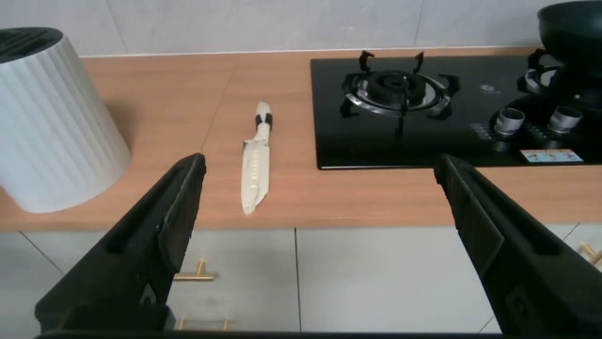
Weighing the point at (133, 58) against the point at (254, 246) for camera distance, the nearer is the point at (254, 246).
Weighing the point at (270, 157) against the point at (201, 315) for camera distance, the nearer is the point at (270, 157).
The point at (270, 157) and the point at (432, 261) are 32.7 centimetres apart.
A straight line from the point at (201, 315) to the point at (254, 246) would be 32.7 centimetres long.
Along the camera's viewing axis, the point at (432, 261) is 52.5 centimetres out.
In camera coordinates, the point at (198, 140) has a depth of 54.1 centimetres.
Relative to the camera, the point at (228, 168) sits at a depth of 48.5 centimetres.
